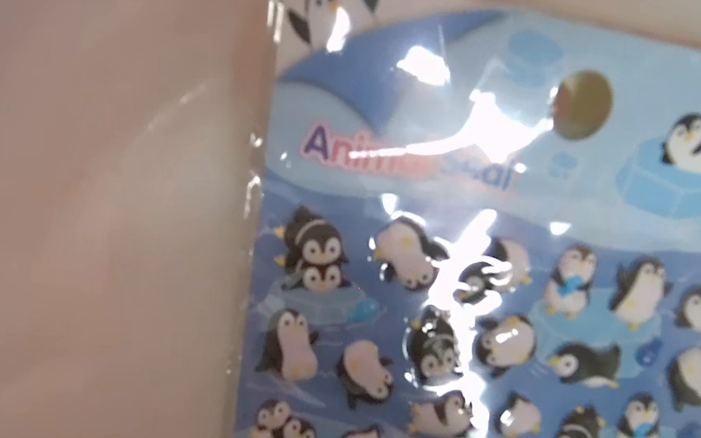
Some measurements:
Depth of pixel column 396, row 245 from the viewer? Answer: 9.4 centimetres
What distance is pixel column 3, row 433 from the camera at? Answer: 8.7 centimetres
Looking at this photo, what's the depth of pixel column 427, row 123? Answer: 8.9 centimetres
